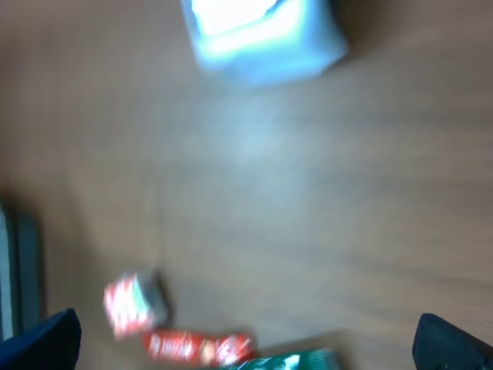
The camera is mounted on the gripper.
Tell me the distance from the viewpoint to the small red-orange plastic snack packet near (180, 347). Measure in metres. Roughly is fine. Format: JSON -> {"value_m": 0.40}
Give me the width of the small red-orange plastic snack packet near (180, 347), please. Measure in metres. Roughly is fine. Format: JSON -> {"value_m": 0.03}
